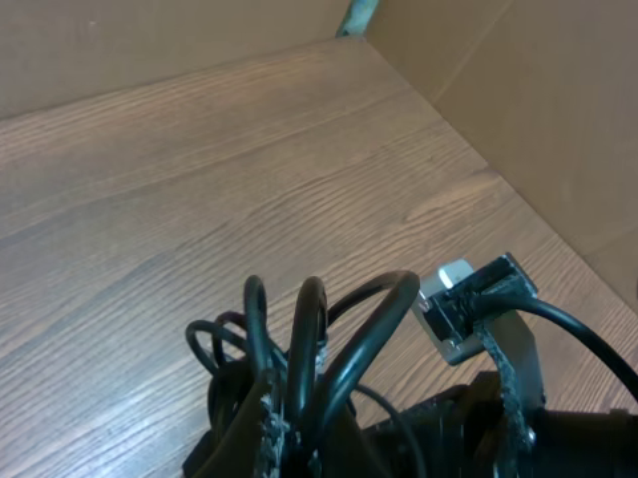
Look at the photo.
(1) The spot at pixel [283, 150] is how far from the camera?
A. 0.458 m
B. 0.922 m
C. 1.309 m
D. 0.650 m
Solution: D
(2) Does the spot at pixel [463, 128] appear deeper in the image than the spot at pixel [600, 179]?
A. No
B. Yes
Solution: B
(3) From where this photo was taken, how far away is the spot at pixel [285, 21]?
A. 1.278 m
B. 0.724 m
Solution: B
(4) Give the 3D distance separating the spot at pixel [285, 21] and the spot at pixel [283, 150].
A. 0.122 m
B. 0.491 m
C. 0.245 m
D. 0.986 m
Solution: C
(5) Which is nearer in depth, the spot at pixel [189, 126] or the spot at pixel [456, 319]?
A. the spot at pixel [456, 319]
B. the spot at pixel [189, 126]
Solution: A
